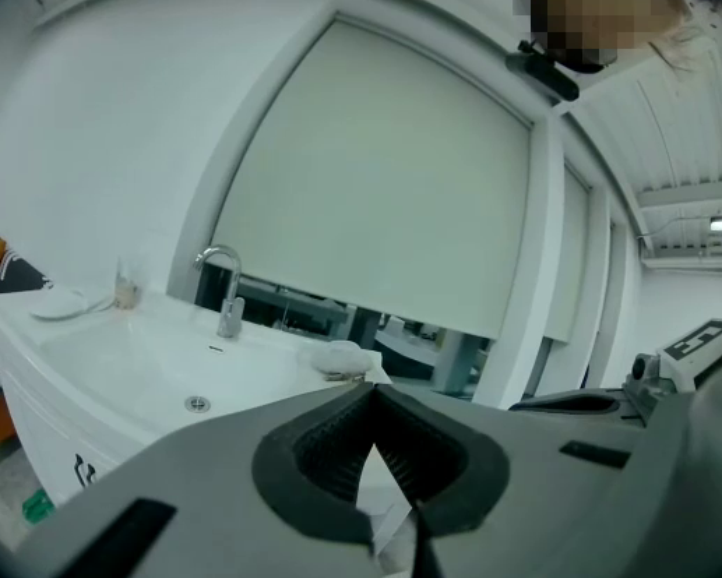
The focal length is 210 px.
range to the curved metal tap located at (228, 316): 53.1cm
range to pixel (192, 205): 57.6cm
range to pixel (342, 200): 84.6cm
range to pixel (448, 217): 96.3cm
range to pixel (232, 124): 58.6cm
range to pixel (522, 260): 107.2cm
